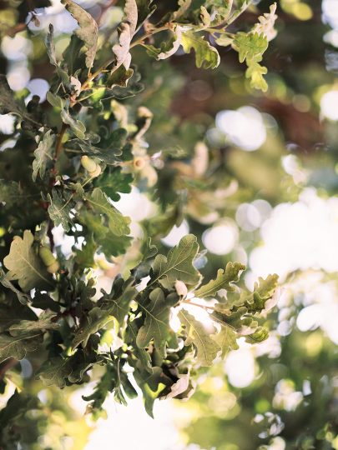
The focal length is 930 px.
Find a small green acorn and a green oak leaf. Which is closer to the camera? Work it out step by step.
Small green acorn: at (48, 260), depth ≈ 86.1 cm
Green oak leaf: at (156, 321), depth ≈ 77.3 cm
Depths: 77.3 < 86.1
Closer: green oak leaf
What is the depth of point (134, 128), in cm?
102.2
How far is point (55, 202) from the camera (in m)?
0.809
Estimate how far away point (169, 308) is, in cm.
76.5
